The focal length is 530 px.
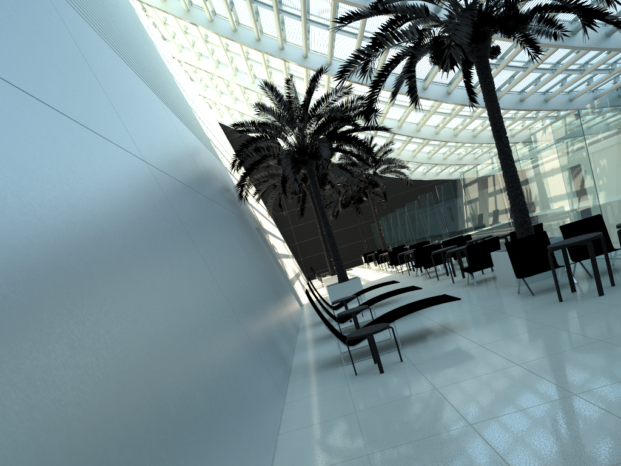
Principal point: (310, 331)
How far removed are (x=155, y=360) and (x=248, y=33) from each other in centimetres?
2068

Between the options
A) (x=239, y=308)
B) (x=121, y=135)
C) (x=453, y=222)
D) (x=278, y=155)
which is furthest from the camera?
(x=278, y=155)

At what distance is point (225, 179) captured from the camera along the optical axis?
53.2ft

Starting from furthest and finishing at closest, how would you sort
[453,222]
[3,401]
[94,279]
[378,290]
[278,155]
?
[278,155] > [453,222] > [378,290] > [94,279] > [3,401]

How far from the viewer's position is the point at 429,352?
670 cm

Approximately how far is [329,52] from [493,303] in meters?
14.5

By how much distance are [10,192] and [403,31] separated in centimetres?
878

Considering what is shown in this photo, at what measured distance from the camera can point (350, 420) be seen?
16.4 ft

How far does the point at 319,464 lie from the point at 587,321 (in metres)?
3.68

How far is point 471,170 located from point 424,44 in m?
6.10

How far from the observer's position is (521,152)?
11.7 meters

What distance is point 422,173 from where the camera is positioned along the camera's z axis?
38666mm

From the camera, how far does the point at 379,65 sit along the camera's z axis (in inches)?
756

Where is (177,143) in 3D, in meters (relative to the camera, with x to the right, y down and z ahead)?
(-2.50, -3.55, 9.98)

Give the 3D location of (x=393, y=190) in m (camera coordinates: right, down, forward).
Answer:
(6.21, -10.51, 39.37)

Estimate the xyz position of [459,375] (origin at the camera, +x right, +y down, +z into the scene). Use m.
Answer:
(1.52, 0.45, 5.39)

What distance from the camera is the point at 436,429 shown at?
164 inches

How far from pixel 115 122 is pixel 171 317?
300cm

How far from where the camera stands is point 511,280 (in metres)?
9.71

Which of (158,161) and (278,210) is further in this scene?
(278,210)

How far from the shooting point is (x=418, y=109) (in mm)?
23692

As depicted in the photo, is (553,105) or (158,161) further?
(553,105)

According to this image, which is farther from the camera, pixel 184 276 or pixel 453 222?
pixel 453 222
